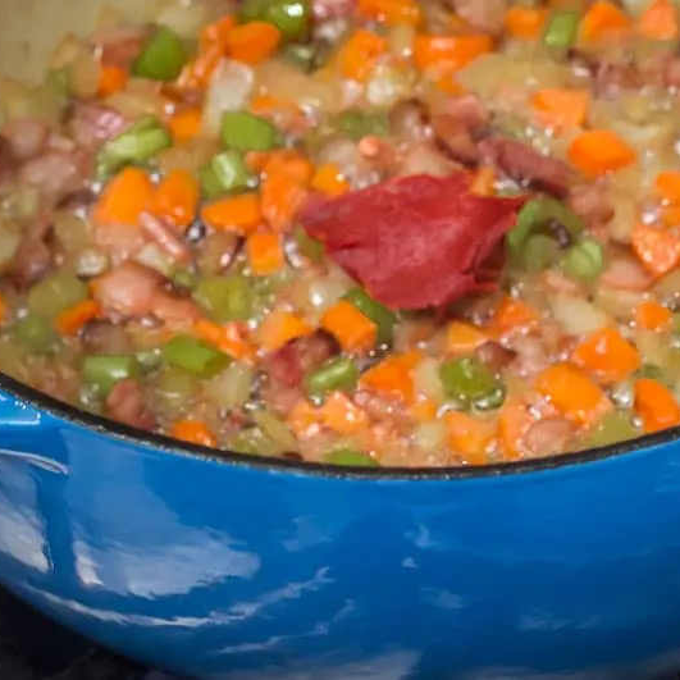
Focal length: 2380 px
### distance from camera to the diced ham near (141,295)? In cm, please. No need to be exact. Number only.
46

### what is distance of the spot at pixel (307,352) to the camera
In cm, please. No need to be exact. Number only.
45

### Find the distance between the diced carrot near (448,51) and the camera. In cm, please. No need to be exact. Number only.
50

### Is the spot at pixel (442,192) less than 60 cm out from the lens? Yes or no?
yes

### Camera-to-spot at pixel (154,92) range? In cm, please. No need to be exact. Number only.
49

